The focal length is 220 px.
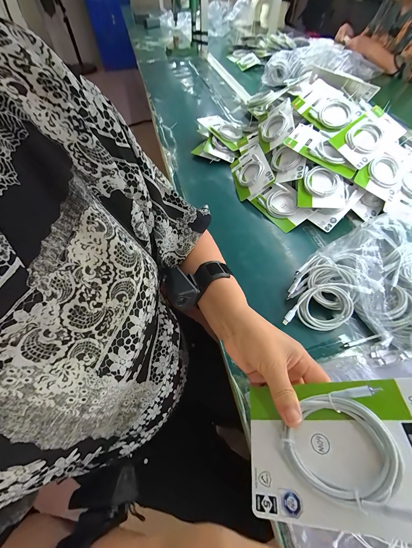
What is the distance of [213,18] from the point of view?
1.594 m

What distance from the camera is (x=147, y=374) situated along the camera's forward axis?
30.6cm

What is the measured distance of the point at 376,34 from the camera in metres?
1.290

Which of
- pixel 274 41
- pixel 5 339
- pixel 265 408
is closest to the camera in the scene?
pixel 5 339

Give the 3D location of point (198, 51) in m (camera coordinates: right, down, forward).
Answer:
(-0.048, -1.381, 1.372)

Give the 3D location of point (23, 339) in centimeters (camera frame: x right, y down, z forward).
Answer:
(-13.7, 5.0, 16.6)

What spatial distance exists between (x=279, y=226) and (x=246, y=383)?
0.371 m

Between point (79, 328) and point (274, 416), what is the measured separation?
208 millimetres

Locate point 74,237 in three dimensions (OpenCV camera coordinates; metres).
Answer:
(-0.111, -0.031, 0.186)

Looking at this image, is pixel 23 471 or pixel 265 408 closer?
pixel 23 471

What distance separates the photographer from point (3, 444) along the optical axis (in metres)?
0.149

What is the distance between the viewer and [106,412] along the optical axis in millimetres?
223

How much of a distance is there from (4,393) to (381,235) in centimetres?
54.2

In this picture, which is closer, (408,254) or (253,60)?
(408,254)

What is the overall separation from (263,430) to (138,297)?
183mm

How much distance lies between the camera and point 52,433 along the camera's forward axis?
171 mm

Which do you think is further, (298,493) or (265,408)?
(265,408)

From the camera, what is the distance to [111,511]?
21.8 cm

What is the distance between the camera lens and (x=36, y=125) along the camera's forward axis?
160 mm

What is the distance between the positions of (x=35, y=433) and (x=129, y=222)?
0.194 meters

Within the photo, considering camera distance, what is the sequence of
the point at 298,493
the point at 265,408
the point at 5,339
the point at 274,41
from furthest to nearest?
the point at 274,41
the point at 265,408
the point at 298,493
the point at 5,339

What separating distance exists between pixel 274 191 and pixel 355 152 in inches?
7.74

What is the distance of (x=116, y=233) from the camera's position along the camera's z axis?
0.206 m
